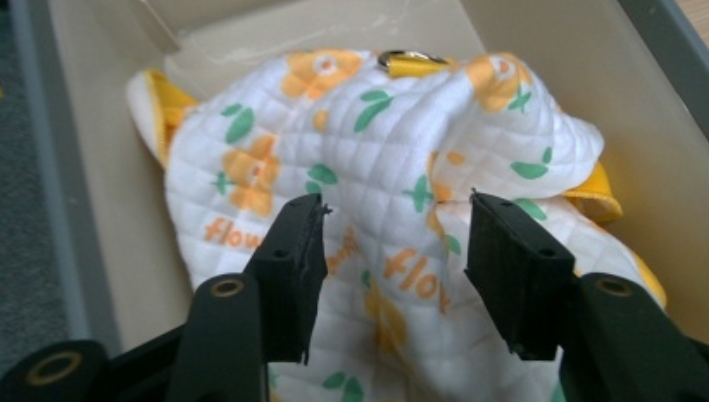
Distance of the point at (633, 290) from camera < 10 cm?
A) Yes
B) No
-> A)
